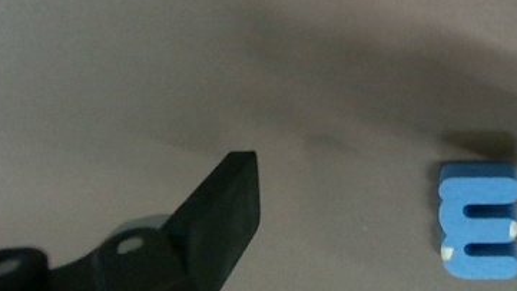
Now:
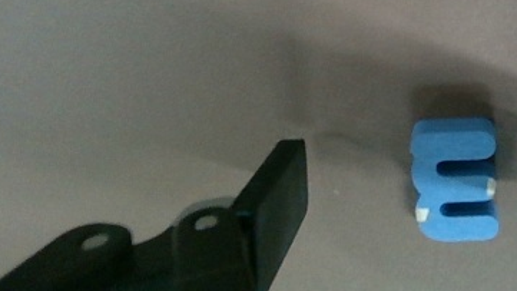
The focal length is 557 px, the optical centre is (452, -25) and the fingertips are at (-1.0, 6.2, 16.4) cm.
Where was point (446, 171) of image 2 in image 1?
[471, 213]
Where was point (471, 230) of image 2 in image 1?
[493, 269]
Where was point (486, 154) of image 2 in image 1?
[510, 198]
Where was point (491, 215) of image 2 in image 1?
[513, 256]
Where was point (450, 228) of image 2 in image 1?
[473, 267]
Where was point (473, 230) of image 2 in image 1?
[495, 269]
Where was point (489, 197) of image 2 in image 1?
[511, 239]
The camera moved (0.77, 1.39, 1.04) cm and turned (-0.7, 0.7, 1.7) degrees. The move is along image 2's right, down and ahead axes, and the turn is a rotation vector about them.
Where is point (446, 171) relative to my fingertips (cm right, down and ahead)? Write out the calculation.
Match in image 1: (471, 213)
Lens distortion: small
With the camera's turn undone = (471, 213) rotated by (0.7, -0.7, -1.7) degrees = (471, 204)
Parallax in y = 204 - 171 = 33 px
Pixels from centre = 204 - (-25) = 229 px
Depth = (focal length × move down - pixels from centre × move ahead) / parallax = (557 × 1.39 - 229 × 1.04) / 33 = (774.23 - 238.16) / 33 = 536.07 / 33 = 16.2 cm
Right of the camera = (x - centre x) × depth / focal length = (446 - 452) × 16.2 / 557 = -0.2 cm
Down from the camera = (y - centre y) × depth / focal length = (171 - (-25)) × 16.2 / 557 = 5.7 cm
Offset = (right, down, depth) - fingertips = (-0.2, 5.7, 16.2) - (-1.0, 6.2, 16.4) = (0.8, -0.5, -0.2) cm
Between the fingers? yes
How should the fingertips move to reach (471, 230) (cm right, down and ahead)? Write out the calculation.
Match in image 1: (493, 269)
Lens distortion: small
With the camera's turn undone = (493, 269) rotated by (0.7, -0.7, -1.7) degrees = (494, 259)
Parallax in y = 259 - 230 = 29 px
Pixels from centre = 259 - (-25) = 284 px
Depth = (focal length × move down - pixels from centre × move ahead) / parallax = (557 × 1.39 - 284 × 1.04) / 29 = (774.23 - 295.36) / 29 = 478.87 / 29 = 16.5 cm
Right of the camera = (x - centre x) × depth / focal length = (471 - 452) × 16.5 / 557 = 0.6 cm
Down from the camera = (y - centre y) × depth / focal length = (230 - (-25)) × 16.5 / 557 = 7.6 cm
Offset = (right, down, depth) - fingertips = (0.6, 7.6, 16.5) - (-1.0, 6.2, 16.4) = (1.6, 1.4, 0.1) cm
Between the fingers? maybe
